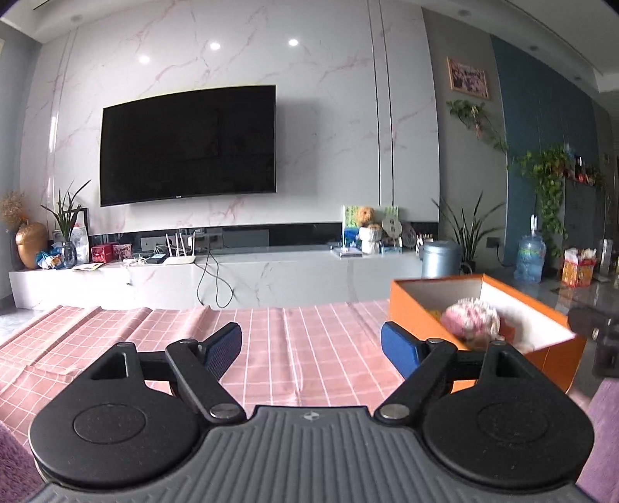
Query: Checking: how far is the point at x=404, y=79 from the point at x=138, y=311? I need it in m. Return JSON.
Result: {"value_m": 2.15}
Query: Would the point at x=404, y=79 be more than 3.1 m from the camera in this shot? Return JSON.
Result: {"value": false}
Query: Distance from camera: which is greater, the point at x=174, y=253 or the point at x=395, y=475? Return JSON.
Result: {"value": "point at x=174, y=253"}
Query: What distance separates the point at x=297, y=216 from the camera? I need it in m. Return JSON.
Result: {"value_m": 1.86}
Query: Work out how far the point at x=138, y=311 is from the camera's viewpoint. I need it in m. Return JSON.
Result: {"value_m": 0.62}
Query: How much is the distance from the point at x=174, y=253 to the point at x=395, y=475? I need it in m. Return JSON.
Result: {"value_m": 1.91}
Query: The point at x=86, y=285 or the point at x=504, y=232: which one is nearer the camera? Return JSON.
Result: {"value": "point at x=86, y=285"}
